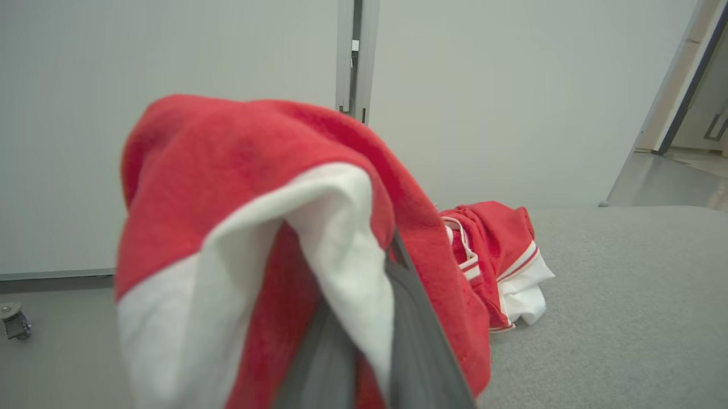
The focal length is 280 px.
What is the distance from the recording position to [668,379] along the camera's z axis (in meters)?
0.235

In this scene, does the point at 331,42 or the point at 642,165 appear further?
the point at 642,165

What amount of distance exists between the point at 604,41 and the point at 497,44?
1.109 feet

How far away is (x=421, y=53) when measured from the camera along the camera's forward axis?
645 mm

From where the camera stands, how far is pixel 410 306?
0.223 ft

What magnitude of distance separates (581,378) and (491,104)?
26.45 inches

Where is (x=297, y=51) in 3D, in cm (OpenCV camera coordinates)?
(-14.0, -32.4, 58.8)

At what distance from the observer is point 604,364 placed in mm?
248

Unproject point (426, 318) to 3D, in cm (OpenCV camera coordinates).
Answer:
(1.5, 2.7, 6.6)

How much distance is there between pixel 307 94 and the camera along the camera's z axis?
62.9 cm

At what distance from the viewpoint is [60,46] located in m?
0.484

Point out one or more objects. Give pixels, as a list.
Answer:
- small caster (14,321)

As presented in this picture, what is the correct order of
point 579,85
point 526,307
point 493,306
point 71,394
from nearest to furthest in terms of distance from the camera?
point 493,306 < point 526,307 < point 71,394 < point 579,85

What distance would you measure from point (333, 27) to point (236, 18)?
191mm

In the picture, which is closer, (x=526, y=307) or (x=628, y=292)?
(x=526, y=307)

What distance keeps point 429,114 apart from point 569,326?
1.845 feet

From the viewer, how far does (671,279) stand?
36.5cm

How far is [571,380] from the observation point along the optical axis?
0.235 meters
